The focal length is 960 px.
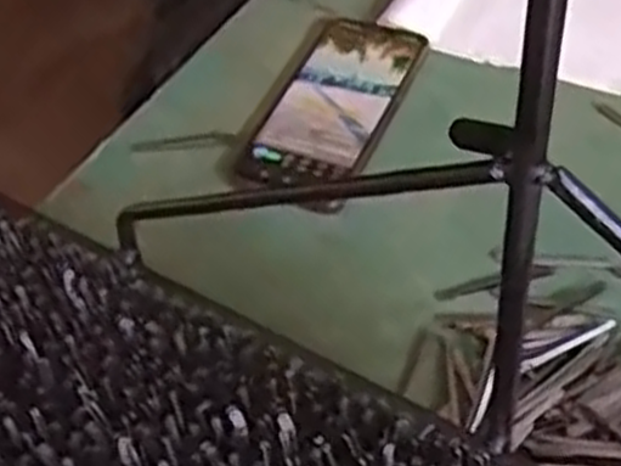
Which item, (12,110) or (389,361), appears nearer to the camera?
(389,361)

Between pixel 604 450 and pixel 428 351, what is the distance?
4.08 inches

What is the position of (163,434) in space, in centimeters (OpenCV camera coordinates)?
(-5.9, 8.1, 39.2)

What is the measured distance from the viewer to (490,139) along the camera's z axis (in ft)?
0.901

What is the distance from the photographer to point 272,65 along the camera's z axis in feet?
2.304

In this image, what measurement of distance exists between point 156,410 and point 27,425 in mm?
55

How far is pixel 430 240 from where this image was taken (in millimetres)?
540

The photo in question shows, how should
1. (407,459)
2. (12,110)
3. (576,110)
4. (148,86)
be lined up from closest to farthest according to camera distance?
(407,459)
(576,110)
(148,86)
(12,110)

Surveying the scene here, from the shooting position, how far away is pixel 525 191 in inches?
10.99

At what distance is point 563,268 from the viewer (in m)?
0.530

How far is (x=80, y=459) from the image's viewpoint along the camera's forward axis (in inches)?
15.49

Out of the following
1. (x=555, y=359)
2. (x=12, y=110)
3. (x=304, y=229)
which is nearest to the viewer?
(x=555, y=359)

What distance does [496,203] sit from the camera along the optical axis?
54.2cm

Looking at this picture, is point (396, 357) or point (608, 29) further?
point (608, 29)

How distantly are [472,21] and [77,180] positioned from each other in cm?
29.0

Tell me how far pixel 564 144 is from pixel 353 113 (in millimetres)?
133

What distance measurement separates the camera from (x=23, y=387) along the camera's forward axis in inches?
16.21

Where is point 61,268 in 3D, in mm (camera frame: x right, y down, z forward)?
(-117, 17, 461)

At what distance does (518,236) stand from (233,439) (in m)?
0.156

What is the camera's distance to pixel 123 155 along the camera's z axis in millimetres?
626

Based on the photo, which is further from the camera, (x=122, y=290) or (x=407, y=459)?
(x=122, y=290)

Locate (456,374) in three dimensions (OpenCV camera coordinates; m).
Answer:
(0.075, 0.072, 0.491)

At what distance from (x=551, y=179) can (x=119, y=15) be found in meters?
1.386
